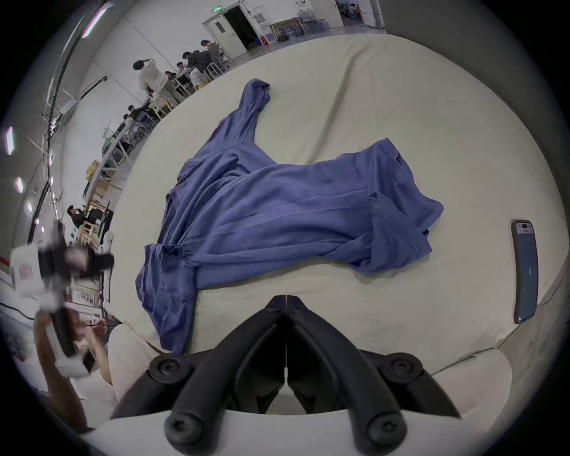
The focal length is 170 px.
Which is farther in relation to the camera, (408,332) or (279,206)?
(279,206)

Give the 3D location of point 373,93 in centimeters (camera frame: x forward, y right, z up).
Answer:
(25.0, 18.8, 28.5)

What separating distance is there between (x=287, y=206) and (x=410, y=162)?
190mm

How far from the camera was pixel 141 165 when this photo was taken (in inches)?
26.51

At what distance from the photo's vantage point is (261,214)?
0.23 meters

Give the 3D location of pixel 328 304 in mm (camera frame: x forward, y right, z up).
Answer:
(169, 48, -84)

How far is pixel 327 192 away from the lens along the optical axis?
20.7cm

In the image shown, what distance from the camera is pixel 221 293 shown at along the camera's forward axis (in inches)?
8.69

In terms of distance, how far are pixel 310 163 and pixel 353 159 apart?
63mm

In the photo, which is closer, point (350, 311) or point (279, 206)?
point (350, 311)

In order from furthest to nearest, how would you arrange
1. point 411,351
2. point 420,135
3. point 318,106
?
point 318,106
point 420,135
point 411,351

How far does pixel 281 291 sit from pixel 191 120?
2.447 feet

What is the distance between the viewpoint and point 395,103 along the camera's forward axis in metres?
0.23

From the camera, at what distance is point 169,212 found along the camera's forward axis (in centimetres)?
32.8

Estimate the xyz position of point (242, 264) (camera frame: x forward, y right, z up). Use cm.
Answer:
(21.5, -5.6, -4.8)

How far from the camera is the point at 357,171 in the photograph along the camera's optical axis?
20.1 centimetres

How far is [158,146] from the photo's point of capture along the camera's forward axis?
635mm

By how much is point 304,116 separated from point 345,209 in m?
0.22

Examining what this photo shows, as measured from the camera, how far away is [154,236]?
347 mm

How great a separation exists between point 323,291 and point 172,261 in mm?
242

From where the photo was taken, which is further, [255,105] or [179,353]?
[255,105]

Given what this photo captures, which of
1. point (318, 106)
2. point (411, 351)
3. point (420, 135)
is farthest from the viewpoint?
point (318, 106)

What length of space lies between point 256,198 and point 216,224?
76 mm
